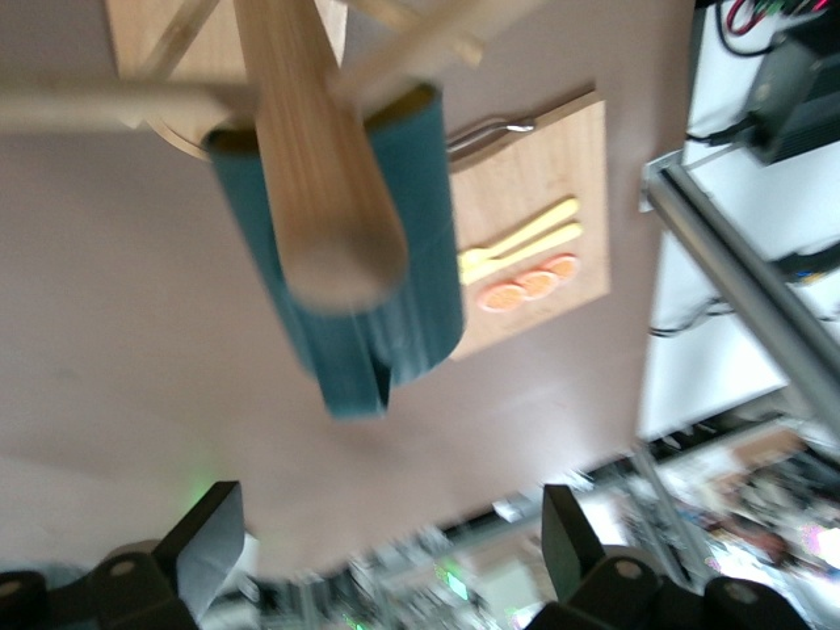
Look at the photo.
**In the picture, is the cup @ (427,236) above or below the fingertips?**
The cup @ (427,236) appears above the fingertips in the picture.

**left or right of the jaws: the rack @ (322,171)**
I'd say left.

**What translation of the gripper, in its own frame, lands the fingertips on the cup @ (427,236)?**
I'd say 1.1cm to the right, 8.8cm up and 0.6cm back.

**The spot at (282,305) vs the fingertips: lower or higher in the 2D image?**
The spot at (282,305) is higher in the 2D image.

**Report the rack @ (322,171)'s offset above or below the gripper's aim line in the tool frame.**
The rack @ (322,171) is 9.8cm up.

